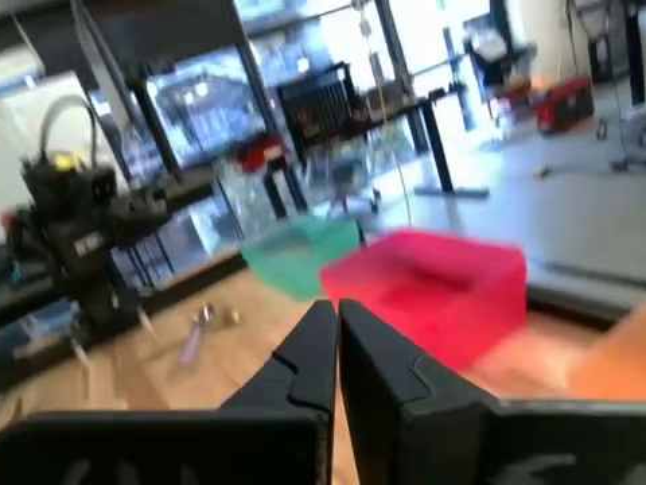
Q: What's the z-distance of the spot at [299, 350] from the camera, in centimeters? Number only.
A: 8
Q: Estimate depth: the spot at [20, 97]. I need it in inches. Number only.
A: 103
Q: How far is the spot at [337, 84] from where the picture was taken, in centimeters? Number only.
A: 250
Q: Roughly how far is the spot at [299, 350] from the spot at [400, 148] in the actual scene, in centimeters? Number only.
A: 426
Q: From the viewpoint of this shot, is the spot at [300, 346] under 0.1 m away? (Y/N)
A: Y
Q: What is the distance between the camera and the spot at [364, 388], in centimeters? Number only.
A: 8
